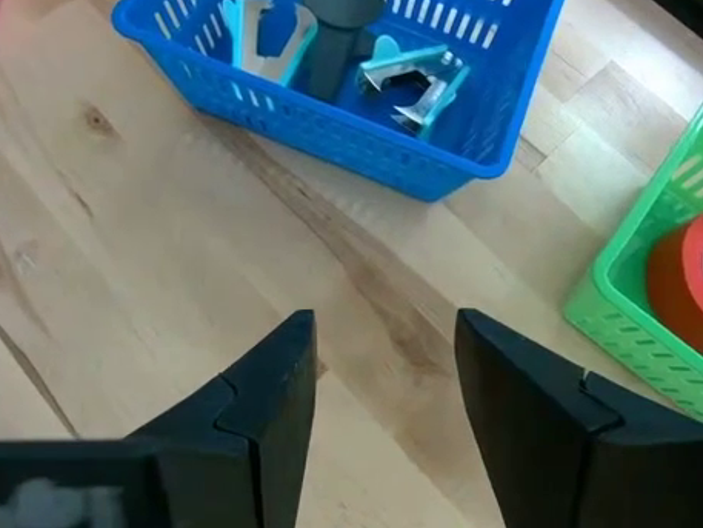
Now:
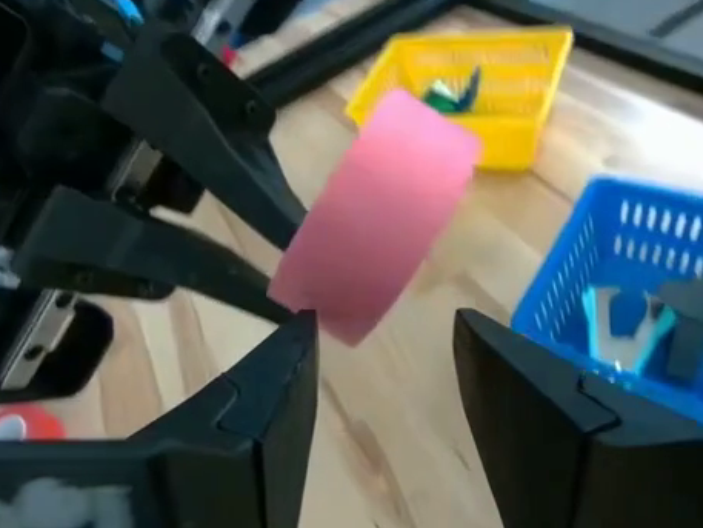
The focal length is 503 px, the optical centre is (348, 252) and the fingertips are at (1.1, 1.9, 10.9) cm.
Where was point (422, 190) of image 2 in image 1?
out of view
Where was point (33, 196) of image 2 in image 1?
out of view
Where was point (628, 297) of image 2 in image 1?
[279, 15]
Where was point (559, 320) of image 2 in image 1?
[203, 39]
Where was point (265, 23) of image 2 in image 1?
out of view
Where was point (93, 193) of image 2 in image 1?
out of view
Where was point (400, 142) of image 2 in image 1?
out of view
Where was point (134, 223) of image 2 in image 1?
out of view
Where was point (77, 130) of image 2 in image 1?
out of view
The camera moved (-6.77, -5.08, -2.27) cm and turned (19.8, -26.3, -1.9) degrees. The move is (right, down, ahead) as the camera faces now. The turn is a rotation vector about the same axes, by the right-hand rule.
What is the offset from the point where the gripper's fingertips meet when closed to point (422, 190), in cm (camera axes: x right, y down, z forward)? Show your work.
In image 1: out of view, so can't triangulate
Depth by eye ≈ 9.9 cm
Right of the camera = (x - centre x) · depth / focal length = (422 - 348) · 9.9 / 503 = 1.5 cm
Down from the camera = (y - centre y) · depth / focal length = (190 - 252) · 9.9 / 503 = -1.2 cm
From the fingertips = (right, down, depth) - fingertips = (1.5, -1.2, 9.9) - (1.1, 1.9, 10.9) = (0.4, -3.1, -1.0) cm
Between the fingers? no
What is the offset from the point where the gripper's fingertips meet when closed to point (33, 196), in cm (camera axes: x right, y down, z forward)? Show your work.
In image 1: out of view, so can't triangulate
Depth by eye ≈ 14.1 cm
Right of the camera ≈ -9.0 cm
Down from the camera ≈ -1.6 cm
From the fingertips = (right, down, depth) - fingertips = (-9.0, -1.6, 14.1) - (1.1, 1.9, 10.9) = (-10.1, -3.5, 3.2) cm
Between the fingers? no
